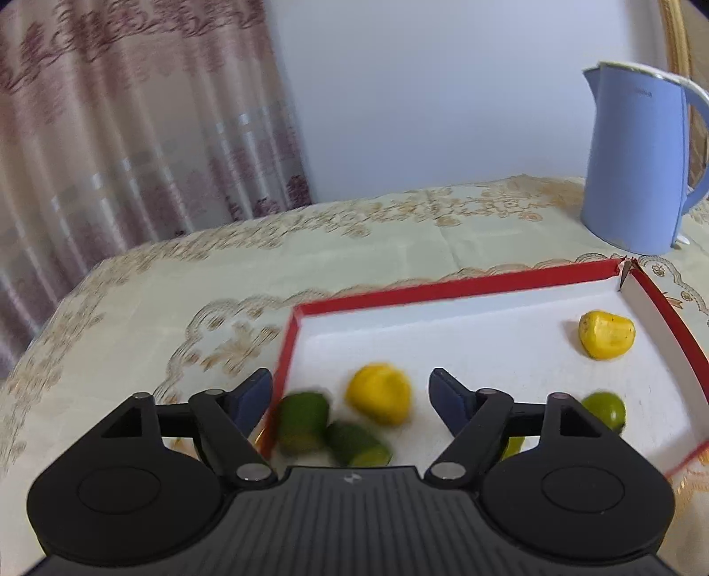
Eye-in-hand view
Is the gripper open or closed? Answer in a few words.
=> It is open.
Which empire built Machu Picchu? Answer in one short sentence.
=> The Inca Empire built Machu Picchu.
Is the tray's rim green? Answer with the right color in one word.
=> Red
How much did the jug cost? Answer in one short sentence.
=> I can't tell the jug's price from the photo.
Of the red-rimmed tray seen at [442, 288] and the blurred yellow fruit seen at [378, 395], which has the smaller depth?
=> blurred yellow fruit
